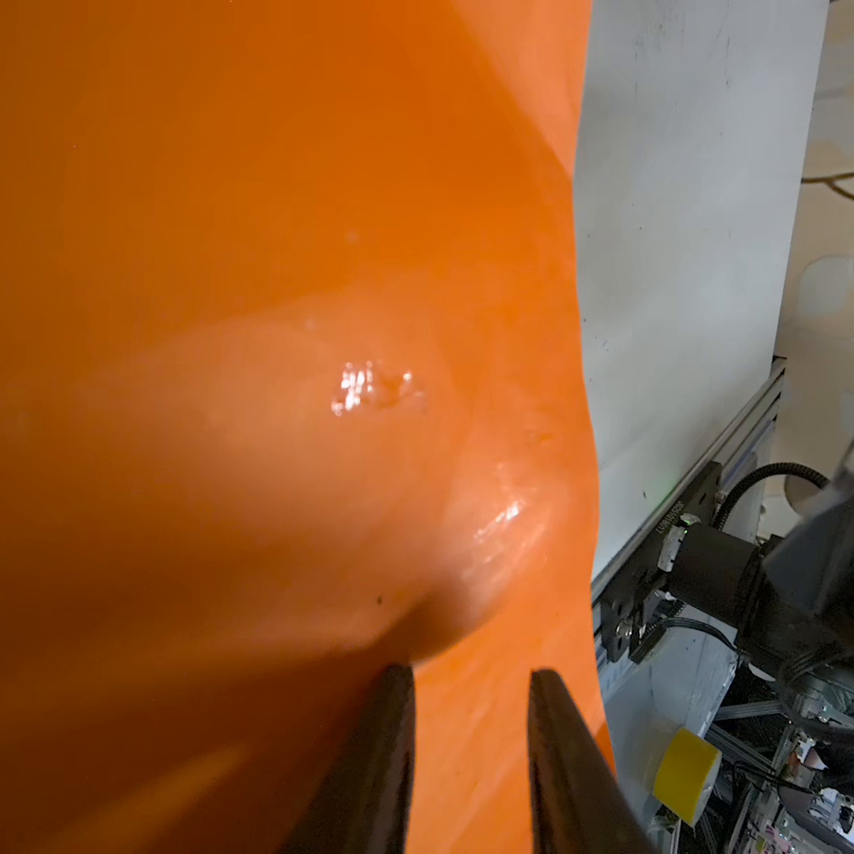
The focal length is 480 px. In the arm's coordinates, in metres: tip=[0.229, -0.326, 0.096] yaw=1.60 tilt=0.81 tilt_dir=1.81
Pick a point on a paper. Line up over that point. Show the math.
Paper: at (467, 677)
Where the gripper would land: (440, 677)
Gap right in the image ≈ 0.007 m
Gap up in the image ≈ -0.004 m
Image right, in the arm's axes = (cos(yaw), sin(yaw)) = (cos(1.60), sin(1.60)) = (-0.029, 1.000)
Image up, in the arm's axes = (-sin(yaw), cos(yaw)) = (-1.000, -0.029)
Move = gap right × image right + gap up × image up = 0.007 × (-0.029, 1.000) + (-0.004) × (-1.000, -0.029) = (0.004, 0.007) m
Target = tip + move = (0.229, -0.326) + (0.004, 0.007) = (0.233, -0.319) m
Distance to move = √(0.004² + 0.007²) = 0.008 m
Lined up before moving (within 0.02 m)? 0.008 < 0.02, so yes
